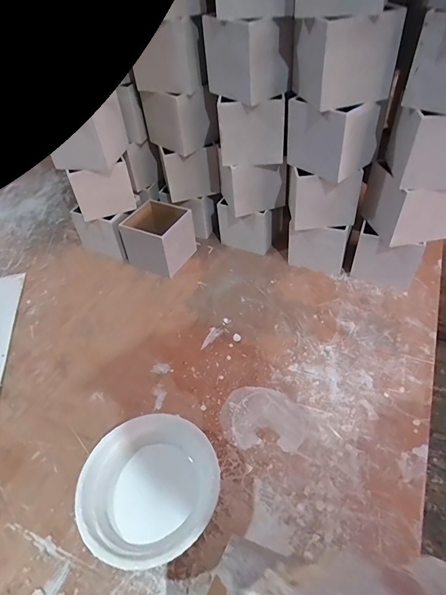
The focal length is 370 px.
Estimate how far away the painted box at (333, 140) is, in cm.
60.8
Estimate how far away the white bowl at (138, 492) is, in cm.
47.1
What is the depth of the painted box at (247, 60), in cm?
60.4
